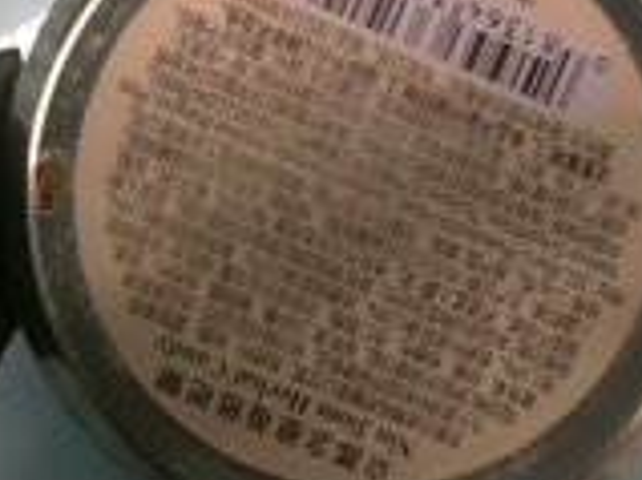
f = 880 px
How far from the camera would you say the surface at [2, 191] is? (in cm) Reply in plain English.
Relative to the camera, the surface at [2, 191] sits at a depth of 7.5 cm.
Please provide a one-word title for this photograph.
Label
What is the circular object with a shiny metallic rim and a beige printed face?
It is a round metal tin of herbal candy.
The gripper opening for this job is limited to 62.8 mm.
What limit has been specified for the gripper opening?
62.8 mm
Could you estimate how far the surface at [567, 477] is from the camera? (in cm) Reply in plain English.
The surface at [567, 477] appears at a camera distance of 7.4 cm.
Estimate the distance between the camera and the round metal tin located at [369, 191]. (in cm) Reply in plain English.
From the viewpoint of this photo, the round metal tin located at [369, 191] is 7.2 cm away.
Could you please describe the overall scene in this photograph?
The photograph is a blurry close-up of a round container with a metallic rim, which fills most of the view. Its beige label is covered with dense lines of small dark text, mostly in Chinese characters, and appears upside down. Part of a barcode is visible near the top edge.
